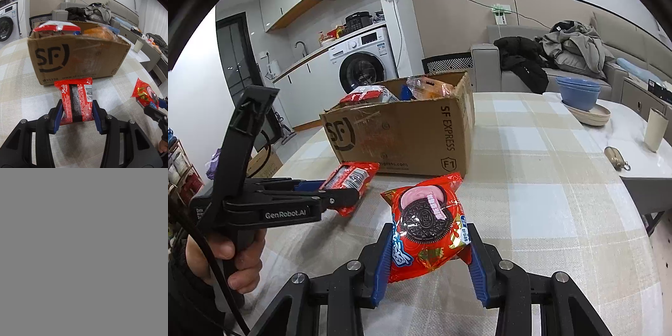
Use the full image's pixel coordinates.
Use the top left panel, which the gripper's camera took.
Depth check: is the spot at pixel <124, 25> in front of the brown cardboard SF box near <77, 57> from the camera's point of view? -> nope
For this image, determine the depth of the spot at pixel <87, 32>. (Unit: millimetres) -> 191 millimetres or so.
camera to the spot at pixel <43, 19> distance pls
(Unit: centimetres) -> Depth: 118.8 centimetres.
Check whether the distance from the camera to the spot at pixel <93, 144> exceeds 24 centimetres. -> nope
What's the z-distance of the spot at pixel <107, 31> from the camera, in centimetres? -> The depth is 15.0 centimetres.
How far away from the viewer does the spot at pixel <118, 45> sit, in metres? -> About 0.124 metres from the camera.
